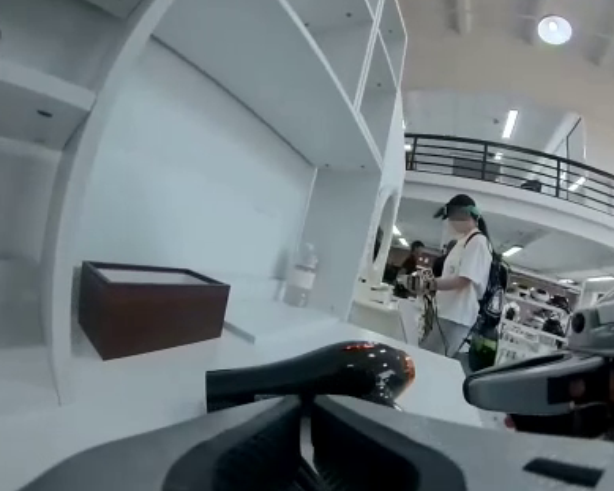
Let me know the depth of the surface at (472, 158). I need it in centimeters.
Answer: Depth: 383.9 centimeters.
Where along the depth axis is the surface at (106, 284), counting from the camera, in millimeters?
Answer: I'd say 216 millimeters.
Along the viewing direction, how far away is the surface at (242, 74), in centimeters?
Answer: The camera is 44.0 centimeters from the surface at (242, 74).
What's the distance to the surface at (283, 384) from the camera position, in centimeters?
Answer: Around 19.4 centimeters.
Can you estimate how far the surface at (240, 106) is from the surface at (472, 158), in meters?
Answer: Roughly 4.759 meters in a straight line.
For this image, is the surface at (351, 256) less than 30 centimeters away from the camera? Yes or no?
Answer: no
